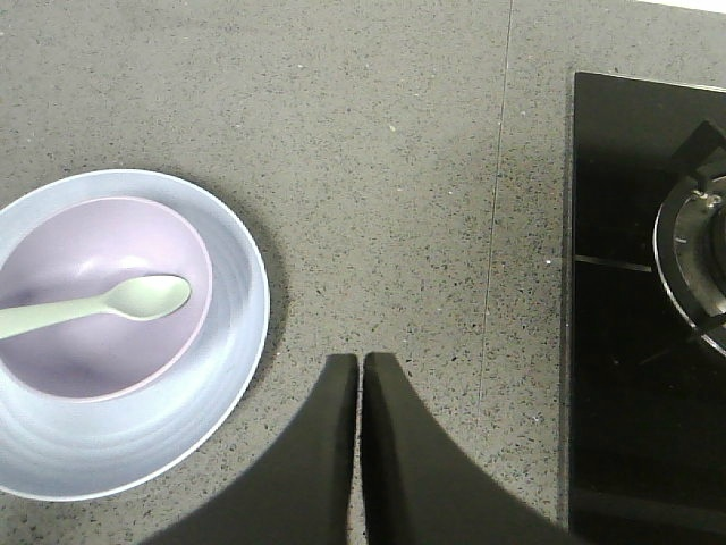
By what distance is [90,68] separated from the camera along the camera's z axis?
0.49 m

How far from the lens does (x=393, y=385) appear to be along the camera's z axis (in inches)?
3.98

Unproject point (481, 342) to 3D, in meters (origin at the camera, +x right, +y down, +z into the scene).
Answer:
(0.080, 0.061, 0.396)

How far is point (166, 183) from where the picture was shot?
41.1cm

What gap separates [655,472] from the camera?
0.36 m

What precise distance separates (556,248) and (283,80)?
0.27 metres

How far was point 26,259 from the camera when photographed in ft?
1.21

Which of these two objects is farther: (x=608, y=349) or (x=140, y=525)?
(x=608, y=349)

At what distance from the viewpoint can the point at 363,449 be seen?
11.0 cm

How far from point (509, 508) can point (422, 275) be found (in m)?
0.35

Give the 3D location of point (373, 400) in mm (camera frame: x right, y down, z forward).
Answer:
(1, 25, 96)

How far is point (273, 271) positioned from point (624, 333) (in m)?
0.25

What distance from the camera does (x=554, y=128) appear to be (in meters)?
0.48

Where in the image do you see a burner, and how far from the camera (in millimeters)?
(698, 256), 417 millimeters

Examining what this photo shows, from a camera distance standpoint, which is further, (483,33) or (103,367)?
(483,33)

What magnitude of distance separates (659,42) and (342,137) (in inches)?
12.51

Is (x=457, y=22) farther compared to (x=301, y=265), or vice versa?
(x=457, y=22)

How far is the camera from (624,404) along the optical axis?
375 mm
